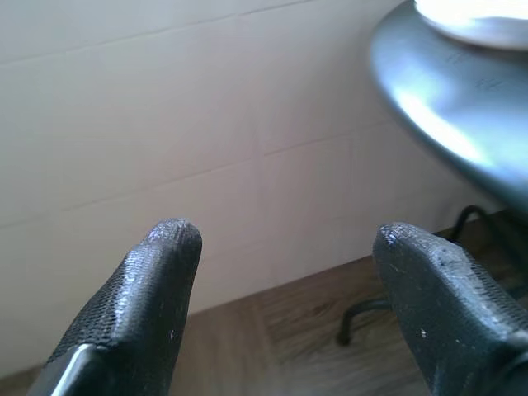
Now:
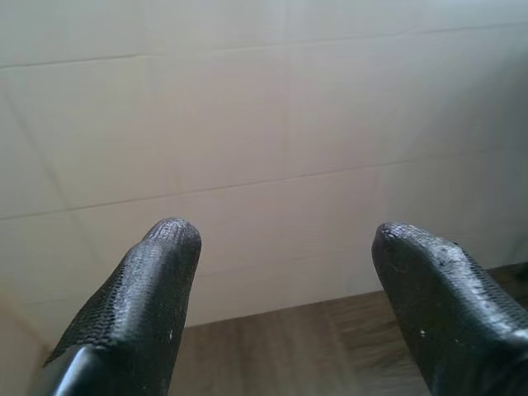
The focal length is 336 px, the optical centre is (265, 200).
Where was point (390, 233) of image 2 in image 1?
on the gripper
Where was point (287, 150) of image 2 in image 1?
[155, 151]
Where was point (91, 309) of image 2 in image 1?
on the gripper
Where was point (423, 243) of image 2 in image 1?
on the gripper
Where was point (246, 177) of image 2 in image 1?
[119, 183]
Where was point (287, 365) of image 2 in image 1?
[211, 364]
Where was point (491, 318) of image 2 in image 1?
on the gripper
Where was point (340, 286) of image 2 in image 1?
[264, 278]
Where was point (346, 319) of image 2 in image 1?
[273, 311]
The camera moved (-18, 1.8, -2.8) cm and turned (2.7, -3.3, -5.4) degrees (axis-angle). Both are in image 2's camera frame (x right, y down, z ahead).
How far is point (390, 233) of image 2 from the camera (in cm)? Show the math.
In image 1: it moves with the camera, so can't triangulate
Depth by eye ≈ 9.0 cm
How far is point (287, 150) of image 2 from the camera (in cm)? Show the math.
In image 1: (155, 151)
Lens distortion: small
Without the rotation = (155, 151) rotated by (-2.7, 3.3, 5.4) degrees = (181, 159)
Shift in x = 181 - 287 = -106 px
Pixels from centre = 181 - 265 = -84 px
Depth = (focal length * move right - pixels from centre * move ahead) / shift = (336 * (-18) - (-84) * (-2.8)) / (-106) = (-6048 - 235.2) / (-106) = -6283.2 / (-106) = 59.3 cm
